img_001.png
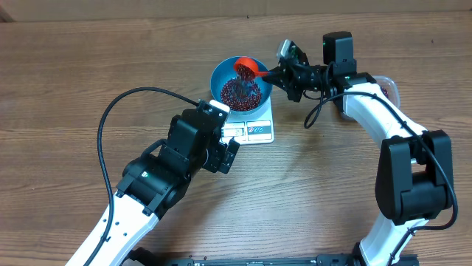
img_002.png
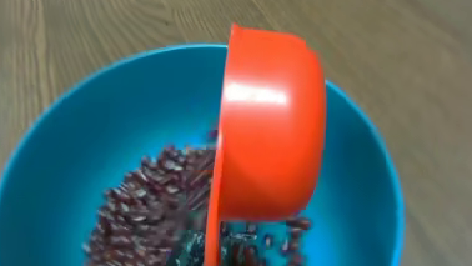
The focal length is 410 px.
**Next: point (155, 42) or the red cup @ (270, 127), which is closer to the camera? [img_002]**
The red cup @ (270, 127).

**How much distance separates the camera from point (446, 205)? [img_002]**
11.0 inches.

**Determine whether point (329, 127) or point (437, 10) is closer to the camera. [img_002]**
Point (329, 127).

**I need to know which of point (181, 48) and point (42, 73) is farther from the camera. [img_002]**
Point (42, 73).

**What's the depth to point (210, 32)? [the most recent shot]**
15.5 inches.

